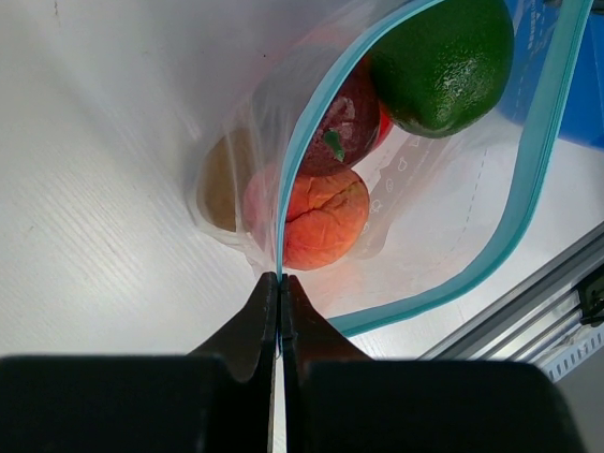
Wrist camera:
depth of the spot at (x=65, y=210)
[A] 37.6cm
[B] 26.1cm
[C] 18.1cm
B

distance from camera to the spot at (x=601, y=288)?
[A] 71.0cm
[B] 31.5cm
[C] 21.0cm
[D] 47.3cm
D

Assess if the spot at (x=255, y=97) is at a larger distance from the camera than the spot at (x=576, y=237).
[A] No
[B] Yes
A

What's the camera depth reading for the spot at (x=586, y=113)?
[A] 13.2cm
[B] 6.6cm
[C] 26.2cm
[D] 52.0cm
C

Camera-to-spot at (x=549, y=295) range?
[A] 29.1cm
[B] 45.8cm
B

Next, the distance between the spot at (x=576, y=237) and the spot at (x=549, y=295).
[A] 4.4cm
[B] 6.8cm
B

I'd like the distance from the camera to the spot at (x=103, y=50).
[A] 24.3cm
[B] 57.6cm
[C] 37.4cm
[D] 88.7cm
A

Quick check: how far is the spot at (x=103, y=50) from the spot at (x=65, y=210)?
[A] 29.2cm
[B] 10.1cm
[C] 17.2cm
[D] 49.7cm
B

